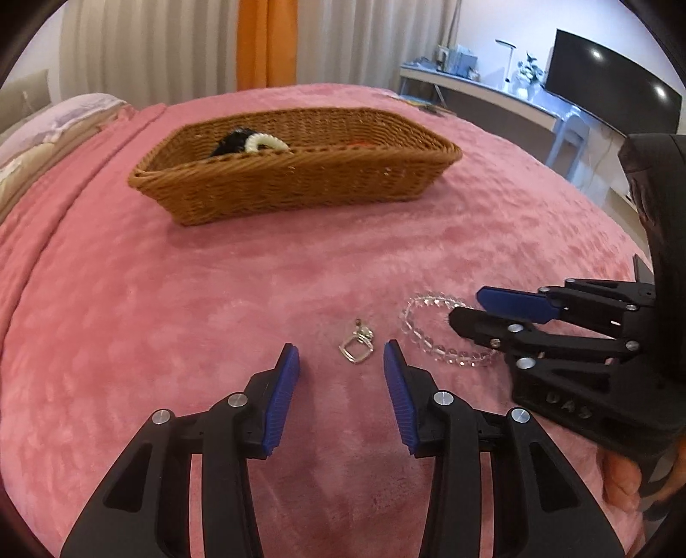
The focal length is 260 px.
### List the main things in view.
basket, earring-like trinket, beaded bracelet, two grippers, bed, pillows, curtains, desk, chair, screen

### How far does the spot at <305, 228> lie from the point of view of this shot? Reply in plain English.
About 19.7 centimeters from the camera.

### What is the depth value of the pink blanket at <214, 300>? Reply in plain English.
About 14.5 centimeters from the camera.

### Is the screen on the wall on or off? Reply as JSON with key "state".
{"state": "off"}

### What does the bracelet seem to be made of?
It seems to be made of clear, shiny beads.

